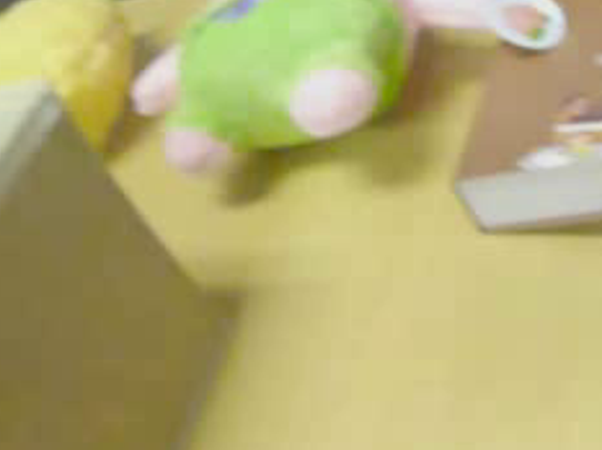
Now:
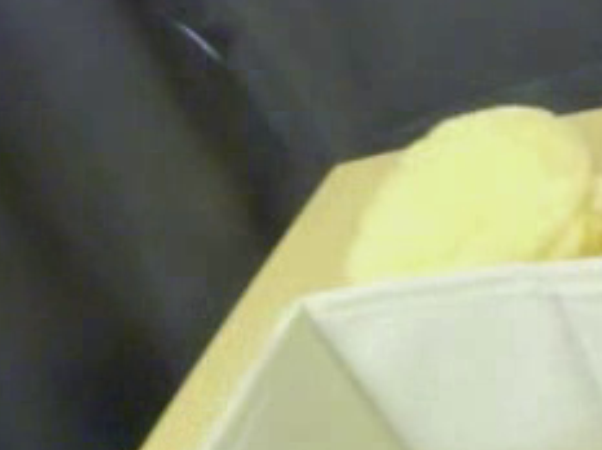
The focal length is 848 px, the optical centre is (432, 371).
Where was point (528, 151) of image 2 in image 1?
[49, 24]
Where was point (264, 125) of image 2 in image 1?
out of view
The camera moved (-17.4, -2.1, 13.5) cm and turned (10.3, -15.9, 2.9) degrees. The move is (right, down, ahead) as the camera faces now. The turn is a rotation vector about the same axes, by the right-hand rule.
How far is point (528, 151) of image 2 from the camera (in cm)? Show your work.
Match in image 1: (49, 24)
Lens distortion: too large to triangulate
Depth: about 44.8 cm
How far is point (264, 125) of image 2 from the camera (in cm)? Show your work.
Match in image 1: out of view, so can't triangulate
Depth: about 87.1 cm
